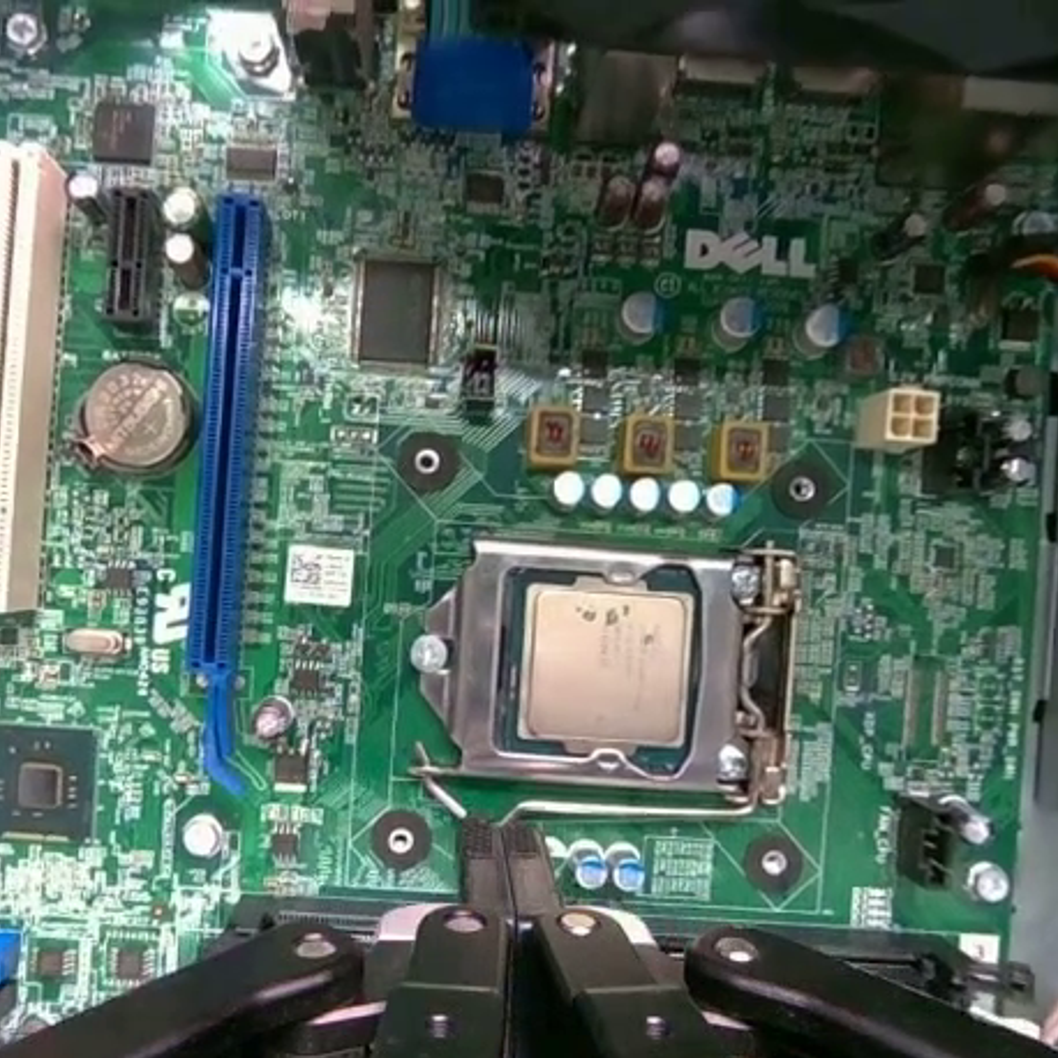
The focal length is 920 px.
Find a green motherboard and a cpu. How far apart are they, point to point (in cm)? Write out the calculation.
Green motherboard: pixel (326, 671), depth ≈ 18.2 cm
Cpu: pixel (606, 661), depth ≈ 17.8 cm
Gap across the image ≈ 5.5 cm
Depth gap = 18.2 - 17.8 = 0.4 cm
Total distance = √(gap across the image² + depth gap²) = √(5.5² + 0.4²) = 5.5 cm
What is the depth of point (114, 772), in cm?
18.1
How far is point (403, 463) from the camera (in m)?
0.182
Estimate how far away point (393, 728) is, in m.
0.182
